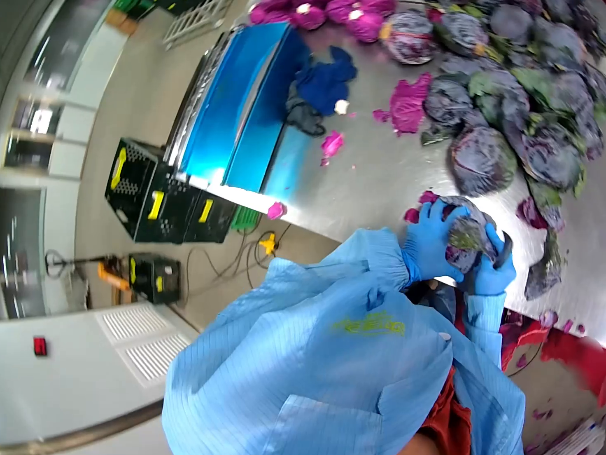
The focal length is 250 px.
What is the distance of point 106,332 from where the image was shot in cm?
126.4

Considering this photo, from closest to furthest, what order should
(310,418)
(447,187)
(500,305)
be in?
1. (310,418)
2. (500,305)
3. (447,187)

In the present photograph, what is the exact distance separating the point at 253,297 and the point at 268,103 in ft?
1.831

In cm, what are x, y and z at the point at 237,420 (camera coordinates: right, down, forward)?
(-4.1, 12.1, 12.0)

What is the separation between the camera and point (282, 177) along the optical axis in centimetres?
68.9

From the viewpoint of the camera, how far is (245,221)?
1520 millimetres

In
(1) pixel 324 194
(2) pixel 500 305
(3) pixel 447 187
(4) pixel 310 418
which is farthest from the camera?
(1) pixel 324 194

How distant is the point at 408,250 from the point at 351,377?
275mm

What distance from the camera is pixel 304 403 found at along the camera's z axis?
0.142 m

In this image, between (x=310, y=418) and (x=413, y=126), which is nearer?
(x=310, y=418)

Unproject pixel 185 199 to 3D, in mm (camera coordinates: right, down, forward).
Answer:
(-537, -129, 1062)

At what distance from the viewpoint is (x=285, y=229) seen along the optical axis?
4.998 ft

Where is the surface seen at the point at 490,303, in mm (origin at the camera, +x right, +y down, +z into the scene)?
(310, 125, 319)

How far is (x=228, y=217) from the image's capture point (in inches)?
52.58

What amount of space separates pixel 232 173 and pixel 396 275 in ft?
1.653

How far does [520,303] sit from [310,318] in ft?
1.768

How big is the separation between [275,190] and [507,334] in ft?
2.847

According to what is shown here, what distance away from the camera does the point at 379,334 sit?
22.4 centimetres

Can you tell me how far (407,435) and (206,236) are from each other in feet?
4.245

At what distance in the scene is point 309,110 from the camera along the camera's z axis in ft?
2.090

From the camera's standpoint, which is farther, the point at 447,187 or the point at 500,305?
the point at 447,187

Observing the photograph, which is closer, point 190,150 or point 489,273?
point 489,273

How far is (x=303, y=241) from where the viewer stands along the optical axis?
1729 mm
